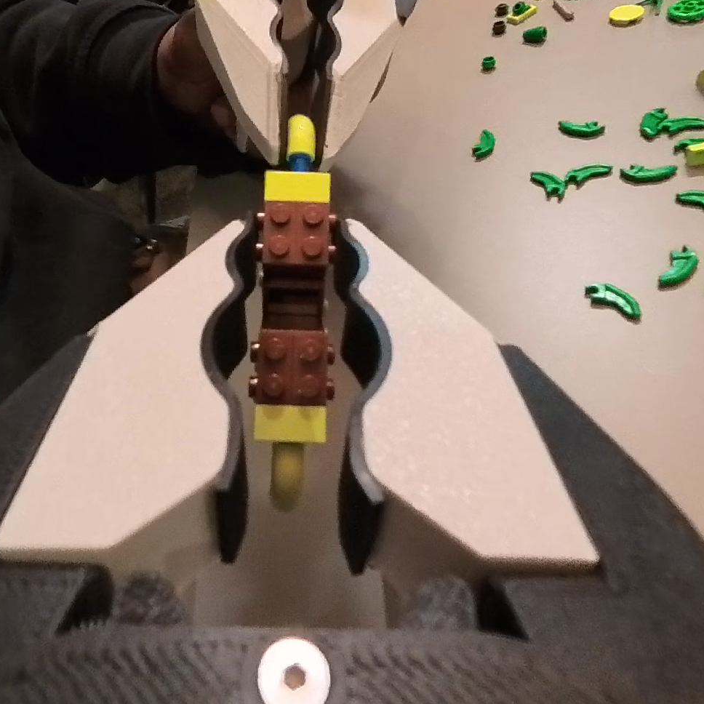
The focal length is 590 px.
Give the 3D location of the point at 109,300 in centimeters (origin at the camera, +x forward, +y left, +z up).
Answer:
(23.8, 10.3, 2.4)

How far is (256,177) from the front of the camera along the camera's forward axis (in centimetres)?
30.1

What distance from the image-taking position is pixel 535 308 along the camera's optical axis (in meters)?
0.214

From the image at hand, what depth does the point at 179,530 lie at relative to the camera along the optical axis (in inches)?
2.72

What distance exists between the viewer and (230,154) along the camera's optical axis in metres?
0.305

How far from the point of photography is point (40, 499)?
69 mm

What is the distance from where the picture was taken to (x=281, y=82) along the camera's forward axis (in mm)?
146

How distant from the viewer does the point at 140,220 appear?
127.5 cm

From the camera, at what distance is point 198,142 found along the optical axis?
0.984 ft

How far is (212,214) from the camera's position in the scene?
0.953ft

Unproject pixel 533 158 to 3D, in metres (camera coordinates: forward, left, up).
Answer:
(0.259, -0.079, 0.088)

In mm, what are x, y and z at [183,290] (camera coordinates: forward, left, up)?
(102, 30, 12)
